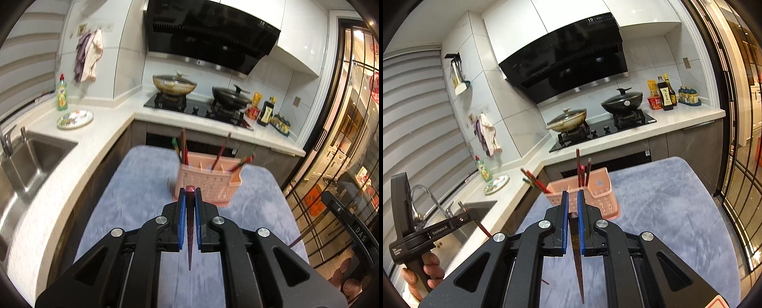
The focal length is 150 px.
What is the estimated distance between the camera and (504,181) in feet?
2.799

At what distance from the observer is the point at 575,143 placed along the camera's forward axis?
988mm

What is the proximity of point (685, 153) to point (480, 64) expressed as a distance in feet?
4.931

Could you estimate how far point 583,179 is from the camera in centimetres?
34.7

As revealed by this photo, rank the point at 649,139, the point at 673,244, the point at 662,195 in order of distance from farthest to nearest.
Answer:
the point at 649,139 > the point at 662,195 > the point at 673,244

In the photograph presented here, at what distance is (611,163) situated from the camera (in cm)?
87.9

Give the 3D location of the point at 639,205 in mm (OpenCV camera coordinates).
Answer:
(203, 141, 400)

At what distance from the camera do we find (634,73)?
3.514 ft

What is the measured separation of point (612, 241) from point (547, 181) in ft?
3.125

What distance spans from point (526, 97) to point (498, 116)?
443 millimetres

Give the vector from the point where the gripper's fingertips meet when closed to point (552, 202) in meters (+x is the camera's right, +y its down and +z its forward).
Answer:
(-0.061, 0.092, 0.289)

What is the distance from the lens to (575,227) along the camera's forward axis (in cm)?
10.7

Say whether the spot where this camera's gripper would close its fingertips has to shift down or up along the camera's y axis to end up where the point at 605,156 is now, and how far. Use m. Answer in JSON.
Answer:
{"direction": "up", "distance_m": 0.052}

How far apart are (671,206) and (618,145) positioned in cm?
52.0

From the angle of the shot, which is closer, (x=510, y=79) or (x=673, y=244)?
(x=673, y=244)

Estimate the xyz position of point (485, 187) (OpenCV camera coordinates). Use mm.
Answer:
(-596, 192, 856)

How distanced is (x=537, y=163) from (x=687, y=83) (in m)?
1.433

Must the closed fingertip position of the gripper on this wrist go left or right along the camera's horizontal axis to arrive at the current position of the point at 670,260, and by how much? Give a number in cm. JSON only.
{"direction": "right", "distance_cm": 4.5}

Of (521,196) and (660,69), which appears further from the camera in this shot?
(660,69)

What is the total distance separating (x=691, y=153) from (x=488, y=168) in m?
1.541

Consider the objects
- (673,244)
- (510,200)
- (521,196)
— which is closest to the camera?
(673,244)

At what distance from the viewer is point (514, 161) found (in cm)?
100.7

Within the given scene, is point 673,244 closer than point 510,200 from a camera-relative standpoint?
Yes

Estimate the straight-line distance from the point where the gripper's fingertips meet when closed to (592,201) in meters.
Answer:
0.269

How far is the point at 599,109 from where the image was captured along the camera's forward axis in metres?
1.295

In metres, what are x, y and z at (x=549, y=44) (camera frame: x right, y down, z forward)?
(-0.160, -0.781, 0.760)

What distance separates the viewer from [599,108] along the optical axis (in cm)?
129.2
